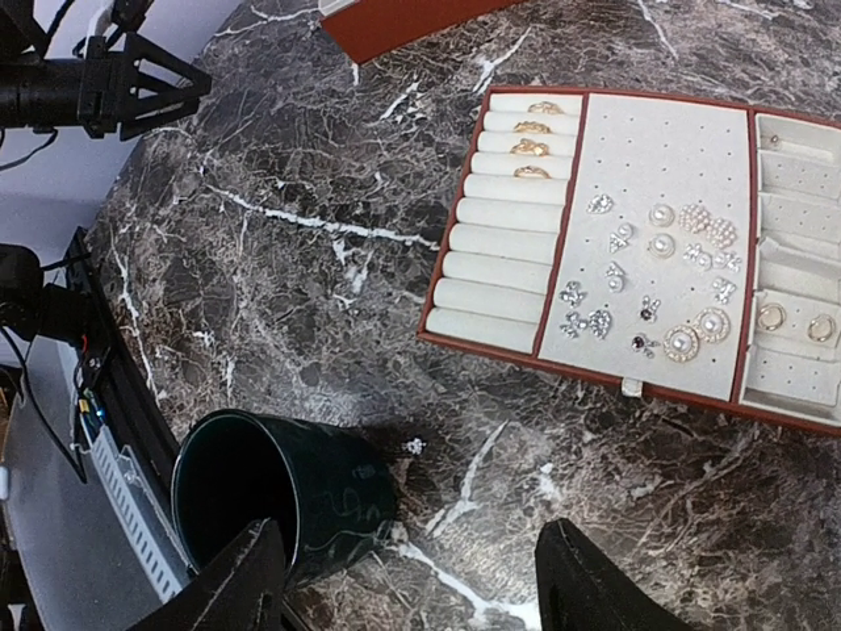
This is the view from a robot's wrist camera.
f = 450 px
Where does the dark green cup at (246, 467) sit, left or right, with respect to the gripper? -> Left.
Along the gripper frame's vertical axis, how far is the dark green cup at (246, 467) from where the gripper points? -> Down: 83 millimetres.
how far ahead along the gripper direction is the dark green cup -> Approximately 104 millimetres.
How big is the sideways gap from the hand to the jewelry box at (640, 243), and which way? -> Right: 104 millimetres.
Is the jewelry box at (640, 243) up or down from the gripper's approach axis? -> Up.
